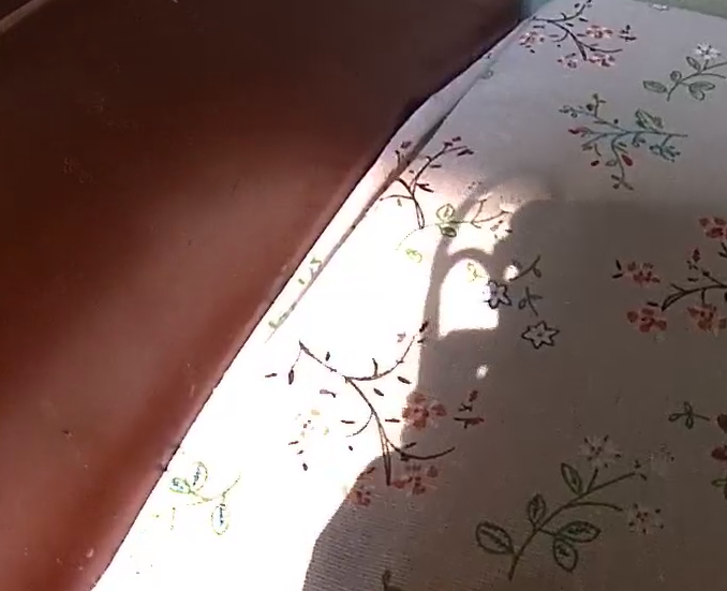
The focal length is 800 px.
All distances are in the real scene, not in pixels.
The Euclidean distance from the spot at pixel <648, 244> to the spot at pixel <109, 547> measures 17.7 cm.
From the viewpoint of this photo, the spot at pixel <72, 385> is 17.4 cm away.
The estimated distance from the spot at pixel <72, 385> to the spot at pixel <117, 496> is 3.6 cm.
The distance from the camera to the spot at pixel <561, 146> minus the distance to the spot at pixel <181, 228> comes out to 7.5 cm.
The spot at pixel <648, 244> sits 23.7 cm from the camera.
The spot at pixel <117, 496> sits 19.4 cm from the camera.
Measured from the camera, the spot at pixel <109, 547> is 18.7 cm away.
